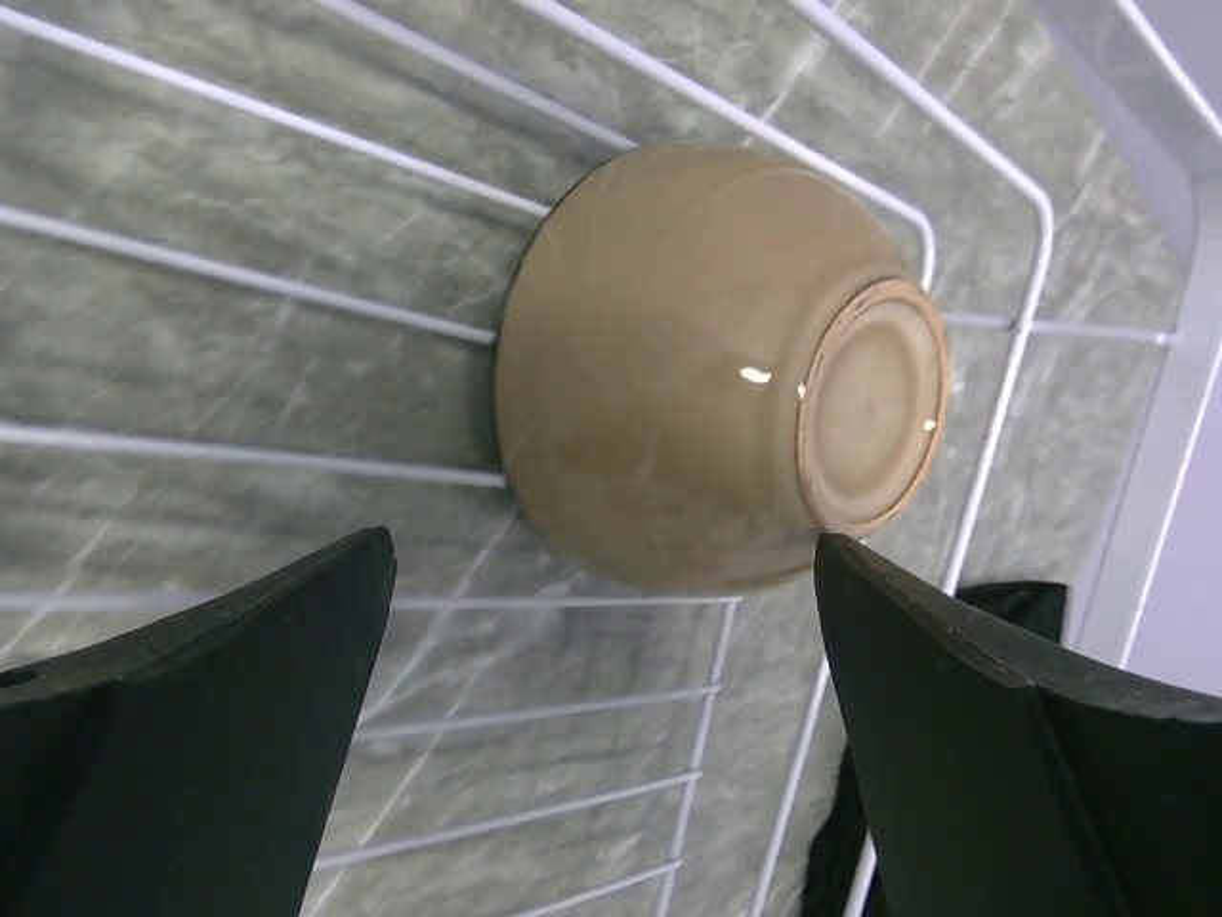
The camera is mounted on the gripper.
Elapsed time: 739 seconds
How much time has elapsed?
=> 739 seconds
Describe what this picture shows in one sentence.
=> A glossy tan bowl rests on its side in a white wire rack over a grey marbled surface, with two dark gripper fingers reaching in from the bottom of the view.
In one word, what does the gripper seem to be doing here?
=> Grasping
Any idea how wide the tan bowl @ (707, 365) is? Give it in inches. Digits only.
=> 3.9
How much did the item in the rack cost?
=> The photo doesn't show what it cost, so I can't tell.
